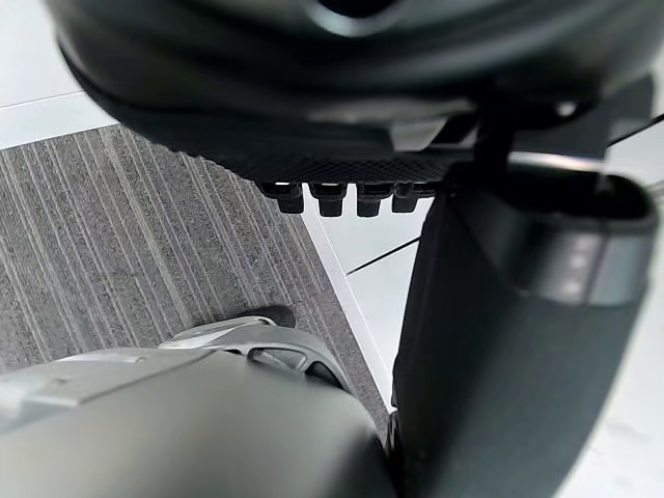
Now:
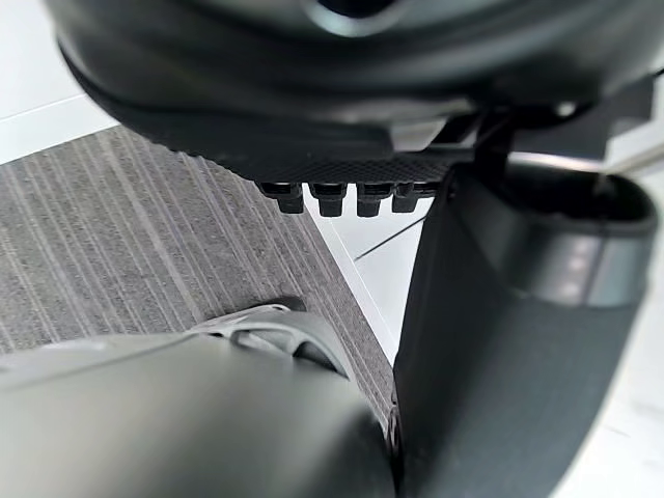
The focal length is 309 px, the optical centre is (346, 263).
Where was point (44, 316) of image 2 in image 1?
[26, 308]
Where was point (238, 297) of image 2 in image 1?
[227, 302]
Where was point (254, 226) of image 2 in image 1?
[250, 233]
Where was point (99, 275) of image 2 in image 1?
[87, 270]
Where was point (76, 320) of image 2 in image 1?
[59, 313]
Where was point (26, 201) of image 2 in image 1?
[20, 189]
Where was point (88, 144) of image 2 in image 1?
[90, 139]
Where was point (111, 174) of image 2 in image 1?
[111, 170]
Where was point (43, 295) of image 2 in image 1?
[27, 285]
